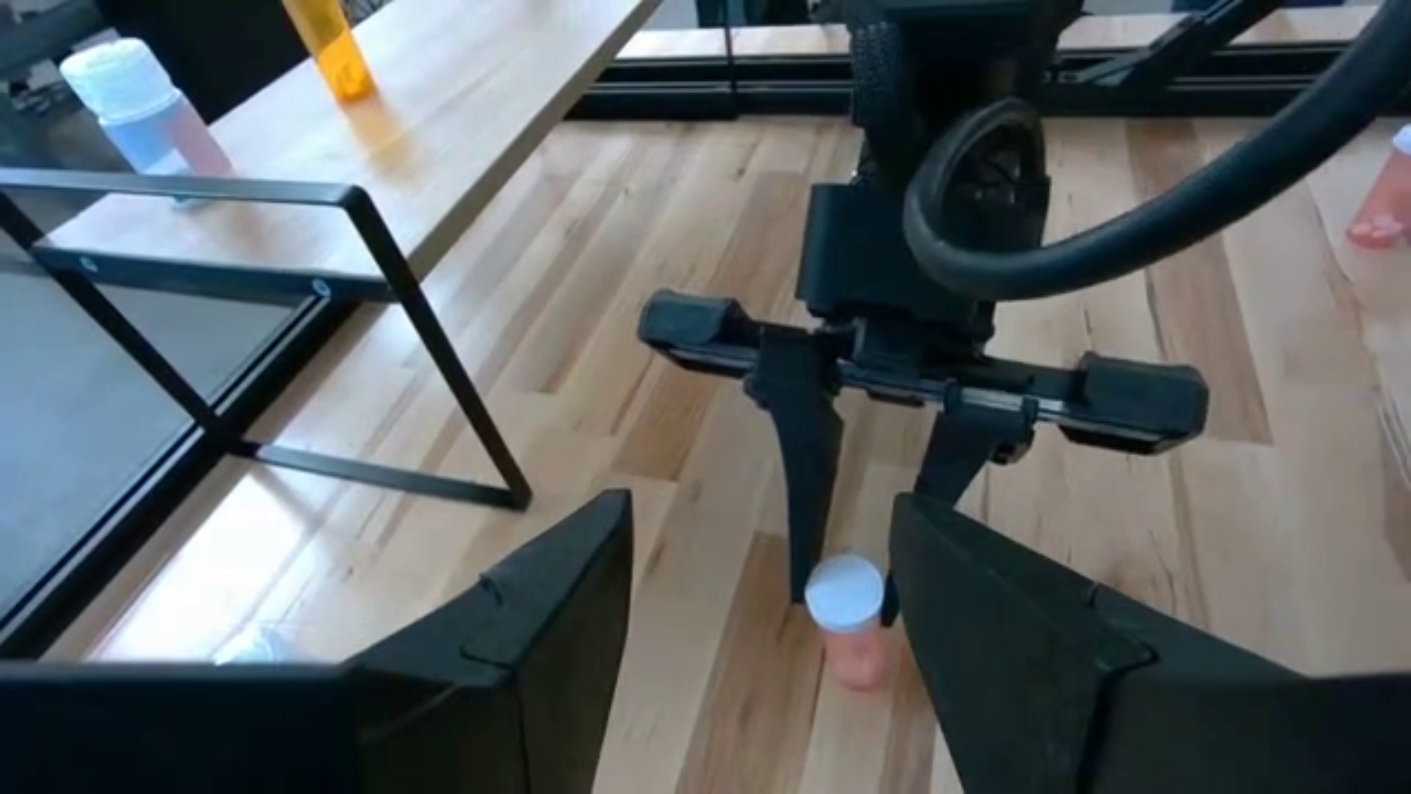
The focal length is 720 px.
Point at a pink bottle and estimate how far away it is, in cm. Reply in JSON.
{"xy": [845, 583], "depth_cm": 24.0}
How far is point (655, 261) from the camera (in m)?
0.49
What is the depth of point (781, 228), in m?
0.49
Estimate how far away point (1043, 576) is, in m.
0.08
